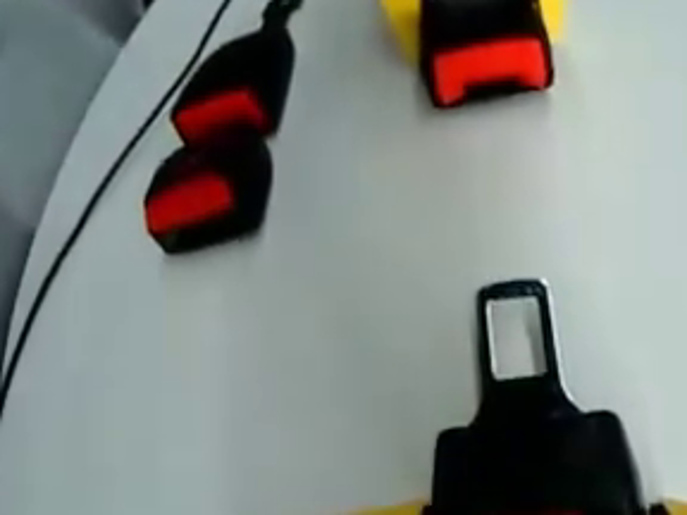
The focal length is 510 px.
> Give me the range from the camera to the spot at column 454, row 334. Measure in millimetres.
152
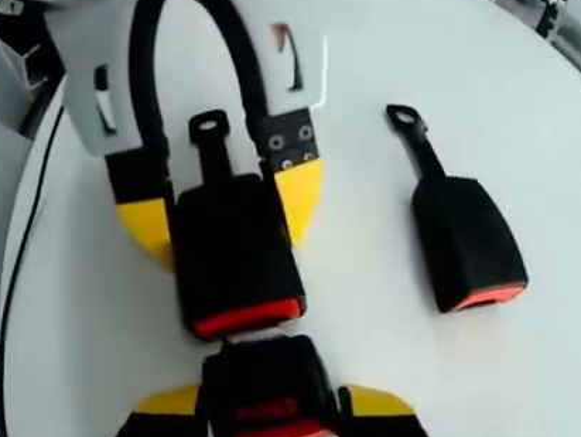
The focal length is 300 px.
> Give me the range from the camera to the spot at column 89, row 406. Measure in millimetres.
104
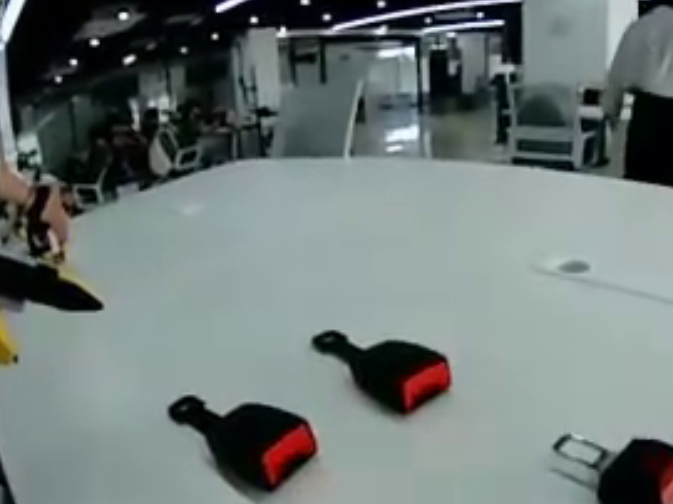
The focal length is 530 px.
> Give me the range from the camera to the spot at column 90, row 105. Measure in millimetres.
5937
